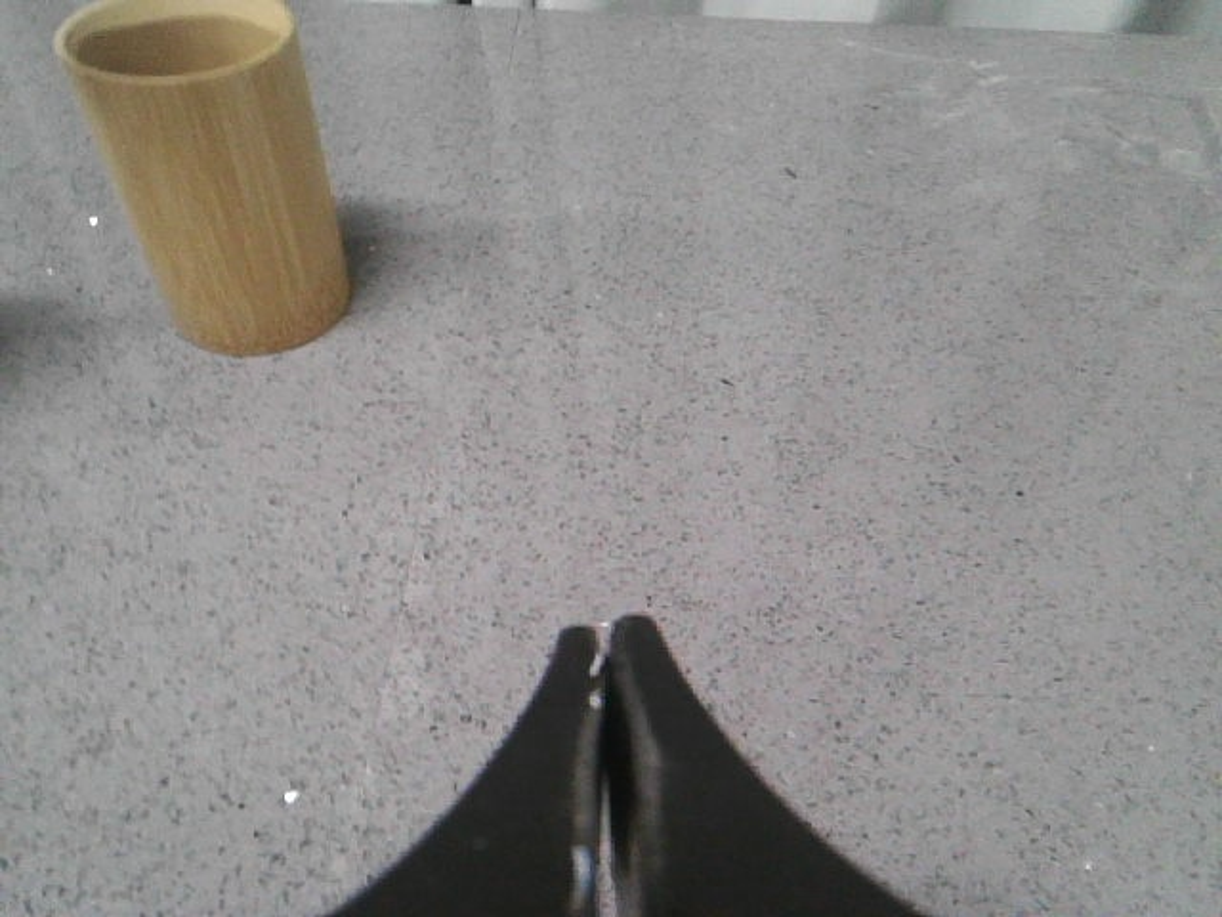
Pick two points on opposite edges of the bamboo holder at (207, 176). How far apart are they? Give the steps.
Actual size ≈ 7.9 cm
Edge pixels: (124, 206), (315, 123)
Apparent size = sqrt((315 - 124)^2 + (206 - 123)^2) = 208 px
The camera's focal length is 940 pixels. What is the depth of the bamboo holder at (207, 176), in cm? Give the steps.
Depth = focal length * actual size / apparent size = 940 * 7.9 / 208 = 35.7 cm
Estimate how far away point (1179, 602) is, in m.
0.343
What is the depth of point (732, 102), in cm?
57.9
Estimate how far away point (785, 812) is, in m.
0.074
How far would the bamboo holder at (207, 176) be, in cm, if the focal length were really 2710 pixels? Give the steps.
Depth = focal length * actual size / apparent size = 2710 * 7.9 / 208 = 102.9 cm
